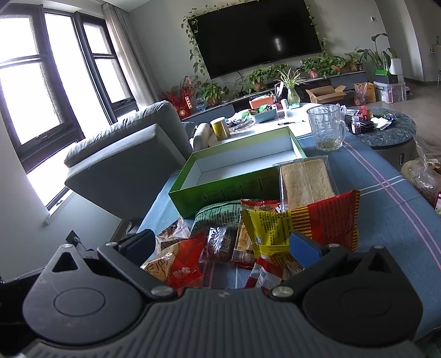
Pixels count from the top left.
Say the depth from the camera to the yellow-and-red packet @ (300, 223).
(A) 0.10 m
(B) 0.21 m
(B) 0.21 m

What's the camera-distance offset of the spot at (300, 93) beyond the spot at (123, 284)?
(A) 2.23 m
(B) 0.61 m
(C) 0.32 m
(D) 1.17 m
(A) 2.23 m

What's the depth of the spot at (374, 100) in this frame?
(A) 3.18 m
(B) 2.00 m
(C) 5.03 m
(B) 2.00 m

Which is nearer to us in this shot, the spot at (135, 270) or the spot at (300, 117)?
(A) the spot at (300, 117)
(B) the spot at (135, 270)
(B) the spot at (135, 270)

